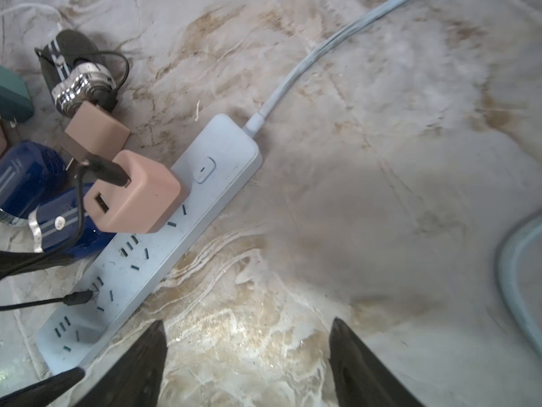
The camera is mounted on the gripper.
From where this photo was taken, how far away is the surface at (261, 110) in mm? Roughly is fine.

184mm

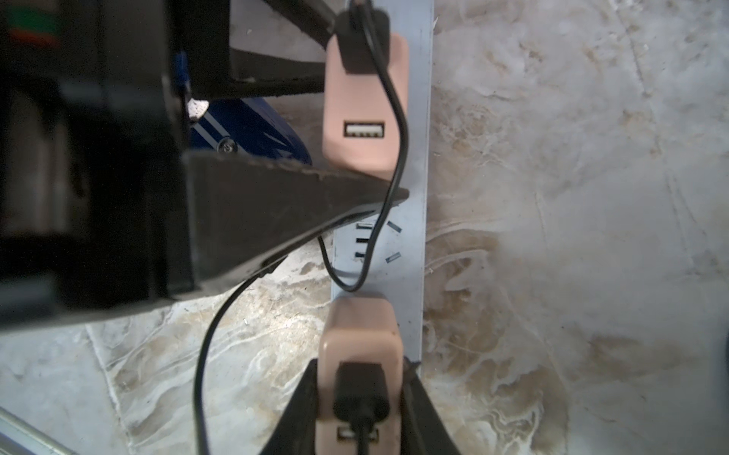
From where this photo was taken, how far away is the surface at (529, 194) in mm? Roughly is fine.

144mm

